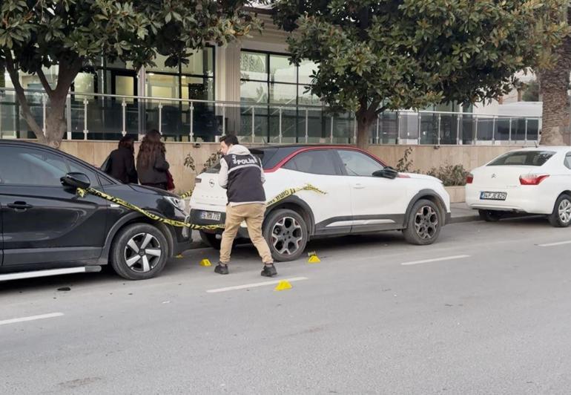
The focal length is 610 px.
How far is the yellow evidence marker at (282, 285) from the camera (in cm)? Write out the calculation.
Edge pixels: (275, 287), (291, 285)
Real span across the view ≈ 19.2 cm
Apparent span = √((291 − 275)² + (287 − 285)²) = 16 px
Depth = focal length × real span / apparent span = 610 × 19.2 / 16 = 732.0 cm
